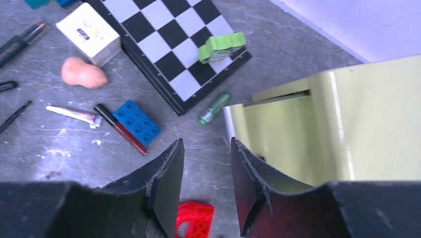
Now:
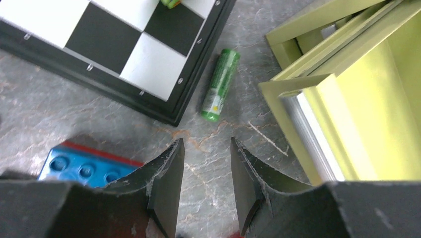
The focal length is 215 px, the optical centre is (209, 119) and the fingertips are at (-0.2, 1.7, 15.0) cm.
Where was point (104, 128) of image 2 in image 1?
[149, 104]
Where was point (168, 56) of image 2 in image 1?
[193, 82]
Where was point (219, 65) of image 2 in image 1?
[217, 98]
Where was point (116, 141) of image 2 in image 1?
[151, 113]
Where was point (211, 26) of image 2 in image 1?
[219, 78]
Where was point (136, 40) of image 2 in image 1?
[182, 71]
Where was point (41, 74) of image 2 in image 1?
[136, 70]
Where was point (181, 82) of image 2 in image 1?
[194, 96]
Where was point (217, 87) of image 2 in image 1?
[212, 108]
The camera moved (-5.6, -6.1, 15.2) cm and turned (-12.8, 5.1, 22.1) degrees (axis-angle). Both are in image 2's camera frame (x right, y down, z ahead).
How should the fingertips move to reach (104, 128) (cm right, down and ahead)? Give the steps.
In image 1: (149, 104)
Lens distortion: small
With the camera's turn undone = (149, 104) rotated by (12.8, -5.1, -22.1) degrees = (115, 84)
Disparity in y = 84 − 128 = -44 px
Pixels from centre = 84 − 119 = -35 px
Depth = (focal length × move down − pixels from centre × move ahead) ÷ disparity = (215 × (-6.1) − (-35) × 15.2) ÷ (-44) = (-1311.5 − (-532)) ÷ (-44) = -779.5 ÷ (-44) = 17.7 cm
Right of the camera = (x − centre x) × depth ÷ focal length = (104 − 209) × 17.7 ÷ 215 = -8.6 cm
Down from the camera = (y − centre y) × depth ÷ focal length = (128 − 119) × 17.7 ÷ 215 = 0.7 cm
Offset = (right, down, depth) − fingertips = (-8.6, 0.7, 17.7) − (-0.2, 1.7, 15.0) = (-8.4, -1.0, 2.7) cm
Would the fingertips close on that exact spot? no
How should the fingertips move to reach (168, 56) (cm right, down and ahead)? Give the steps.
In image 1: (193, 82)
Lens distortion: small
With the camera's turn undone = (193, 82) rotated by (12.8, -5.1, -22.1) degrees = (149, 44)
Disparity in x = 149 − 168 = -19 px
Pixels from centre = 149 − 209 = -60 px
Depth = (focal length × move right − pixels from centre × move ahead) ÷ disparity = (215 × (-5.6) − (-60) × 15.2) ÷ (-19) = (-1204 − (-912)) ÷ (-19) = -292 ÷ (-19) = 15.4 cm
Right of the camera = (x − centre x) × depth ÷ focal length = (168 − 209) × 15.4 ÷ 215 = -2.9 cm
Down from the camera = (y − centre y) × depth ÷ focal length = (56 − 119) × 15.4 ÷ 215 = -4.5 cm
Offset = (right, down, depth) − fingertips = (-2.9, -4.5, 15.4) − (-0.2, 1.7, 15.0) = (-2.7, -6.2, 0.4) cm
Would the fingertips close on that exact spot? no
